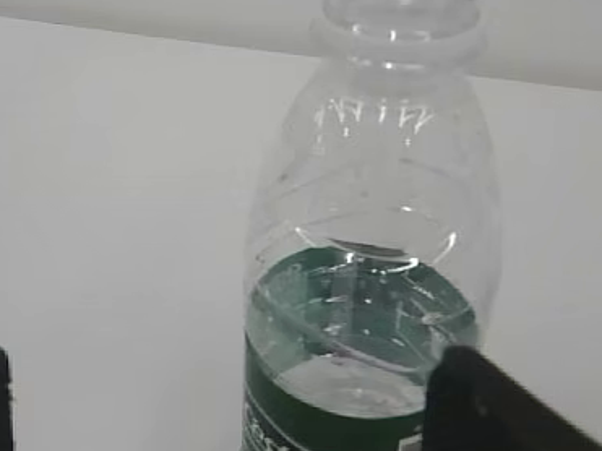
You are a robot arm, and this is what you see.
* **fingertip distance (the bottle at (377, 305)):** 6.1 cm
